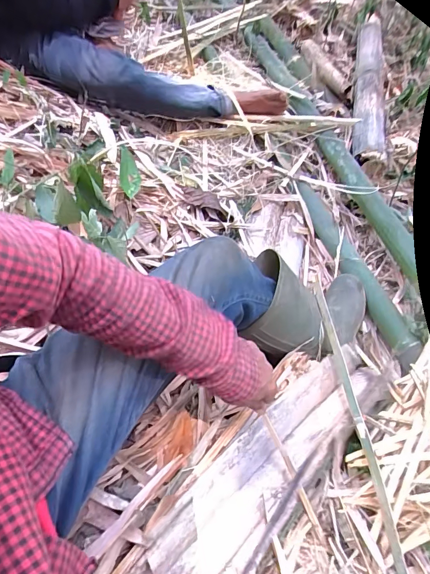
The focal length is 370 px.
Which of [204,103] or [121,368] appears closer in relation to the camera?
[121,368]

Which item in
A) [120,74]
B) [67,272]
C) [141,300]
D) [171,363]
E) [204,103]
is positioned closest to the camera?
[67,272]

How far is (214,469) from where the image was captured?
509 millimetres

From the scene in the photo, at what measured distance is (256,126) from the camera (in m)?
1.125

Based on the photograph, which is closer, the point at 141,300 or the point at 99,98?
the point at 141,300

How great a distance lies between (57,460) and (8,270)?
0.213 m

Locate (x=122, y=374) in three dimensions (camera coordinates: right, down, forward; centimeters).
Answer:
(-10.3, 9.7, 41.2)

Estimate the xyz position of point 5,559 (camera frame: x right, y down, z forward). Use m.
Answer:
(-0.130, 0.170, 0.231)

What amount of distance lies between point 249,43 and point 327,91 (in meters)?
0.361

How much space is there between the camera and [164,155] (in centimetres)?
104.9

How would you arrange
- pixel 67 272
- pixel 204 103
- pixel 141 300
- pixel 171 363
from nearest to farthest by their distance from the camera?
pixel 67 272 → pixel 141 300 → pixel 171 363 → pixel 204 103

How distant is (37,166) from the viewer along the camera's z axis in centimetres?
75.3

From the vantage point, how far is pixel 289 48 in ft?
5.062

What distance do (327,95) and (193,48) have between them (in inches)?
21.23

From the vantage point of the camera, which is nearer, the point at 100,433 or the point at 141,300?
the point at 141,300

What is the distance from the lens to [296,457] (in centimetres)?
56.2

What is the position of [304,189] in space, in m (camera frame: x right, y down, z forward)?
(0.240, -0.262, 1.001)

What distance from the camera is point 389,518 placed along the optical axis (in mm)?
538

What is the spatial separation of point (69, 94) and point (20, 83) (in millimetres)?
121

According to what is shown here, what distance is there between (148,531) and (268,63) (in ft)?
4.823

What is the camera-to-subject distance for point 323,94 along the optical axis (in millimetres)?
1375

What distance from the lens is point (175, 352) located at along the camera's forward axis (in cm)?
35.9

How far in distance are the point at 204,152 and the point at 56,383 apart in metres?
0.850
